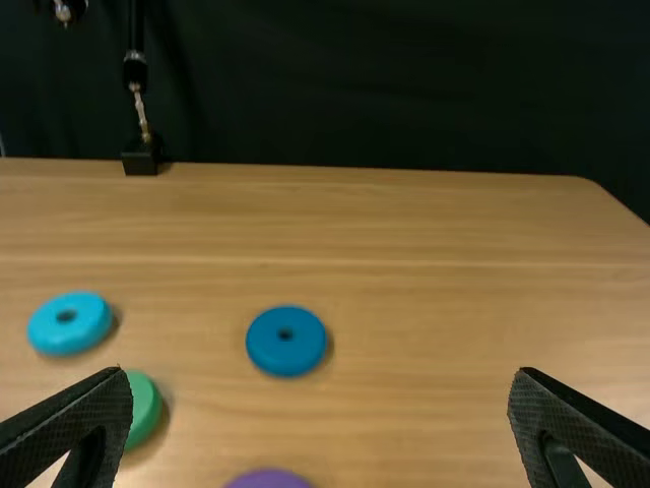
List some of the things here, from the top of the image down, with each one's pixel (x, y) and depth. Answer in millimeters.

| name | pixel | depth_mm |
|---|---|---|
| blue disc | [72, 322] | 323 |
| blue disc | [285, 341] | 319 |

